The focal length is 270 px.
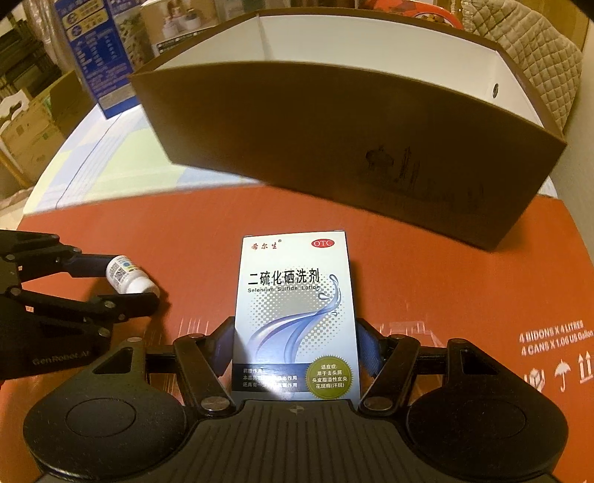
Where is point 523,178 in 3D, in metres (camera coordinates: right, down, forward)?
(0.140, -0.049, 0.124)

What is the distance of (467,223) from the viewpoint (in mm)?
181

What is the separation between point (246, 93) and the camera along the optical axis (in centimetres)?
16.5

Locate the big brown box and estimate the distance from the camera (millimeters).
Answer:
(352, 148), 174 millimeters

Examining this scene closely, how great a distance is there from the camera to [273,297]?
0.424 feet

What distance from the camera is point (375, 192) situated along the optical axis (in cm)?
20.1

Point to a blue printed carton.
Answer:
[98, 55]

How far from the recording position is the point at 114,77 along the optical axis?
326 millimetres

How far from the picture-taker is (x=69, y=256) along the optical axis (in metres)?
0.155

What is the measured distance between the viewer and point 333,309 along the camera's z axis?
0.406ft

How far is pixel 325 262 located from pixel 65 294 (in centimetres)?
26.4

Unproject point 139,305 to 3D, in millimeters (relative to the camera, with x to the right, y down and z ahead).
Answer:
(-107, 33, 166)

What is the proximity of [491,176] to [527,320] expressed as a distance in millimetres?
119

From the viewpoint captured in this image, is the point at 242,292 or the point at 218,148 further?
the point at 218,148

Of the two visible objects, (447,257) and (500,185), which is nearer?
(500,185)

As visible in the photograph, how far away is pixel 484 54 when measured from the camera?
0.214 meters

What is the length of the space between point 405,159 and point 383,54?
0.249m

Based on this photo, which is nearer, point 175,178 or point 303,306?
point 303,306

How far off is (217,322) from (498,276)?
0.221 metres

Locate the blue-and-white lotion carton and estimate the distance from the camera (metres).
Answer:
[295, 315], 0.124 metres
